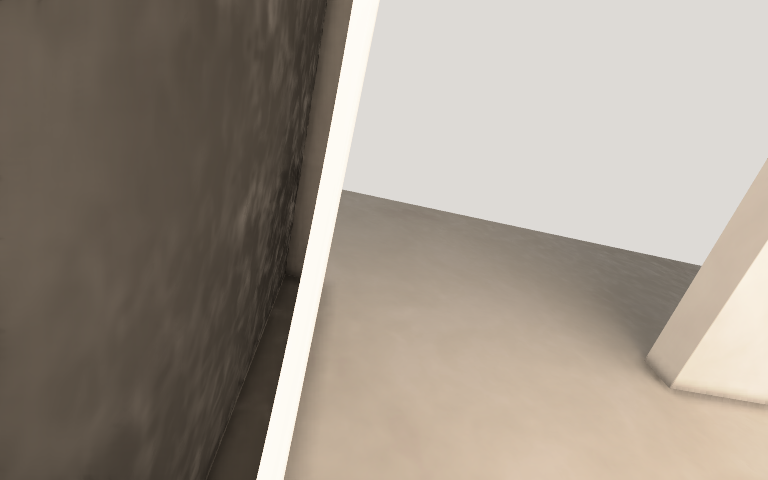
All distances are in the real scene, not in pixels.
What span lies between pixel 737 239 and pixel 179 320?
3.553ft

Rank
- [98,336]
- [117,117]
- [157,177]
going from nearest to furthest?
[117,117]
[98,336]
[157,177]

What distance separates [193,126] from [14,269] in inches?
5.98

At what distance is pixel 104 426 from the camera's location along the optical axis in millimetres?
224

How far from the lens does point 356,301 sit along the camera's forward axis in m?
1.007

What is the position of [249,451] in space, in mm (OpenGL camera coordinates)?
(-192, -302, -588)

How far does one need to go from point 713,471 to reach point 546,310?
507 millimetres

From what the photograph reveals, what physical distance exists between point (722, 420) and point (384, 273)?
851mm

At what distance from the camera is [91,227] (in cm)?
17.6

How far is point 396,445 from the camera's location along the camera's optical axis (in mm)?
655

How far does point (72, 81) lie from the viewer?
146 millimetres

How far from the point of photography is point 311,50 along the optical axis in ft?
2.384

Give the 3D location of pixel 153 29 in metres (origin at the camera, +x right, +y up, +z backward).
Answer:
(-0.108, 0.099, -0.193)

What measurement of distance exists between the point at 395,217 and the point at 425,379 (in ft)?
2.912

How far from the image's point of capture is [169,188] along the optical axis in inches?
9.71

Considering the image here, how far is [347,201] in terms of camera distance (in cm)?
166.0

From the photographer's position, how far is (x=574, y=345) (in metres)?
1.057

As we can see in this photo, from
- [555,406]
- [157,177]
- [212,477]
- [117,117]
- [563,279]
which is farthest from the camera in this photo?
[563,279]

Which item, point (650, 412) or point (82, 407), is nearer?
point (82, 407)

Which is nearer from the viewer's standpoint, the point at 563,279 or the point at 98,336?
the point at 98,336

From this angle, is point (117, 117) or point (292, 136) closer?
point (117, 117)

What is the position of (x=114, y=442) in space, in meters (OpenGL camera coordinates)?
(-0.158, -0.119, -0.241)

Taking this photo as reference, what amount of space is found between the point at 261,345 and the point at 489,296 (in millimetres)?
677
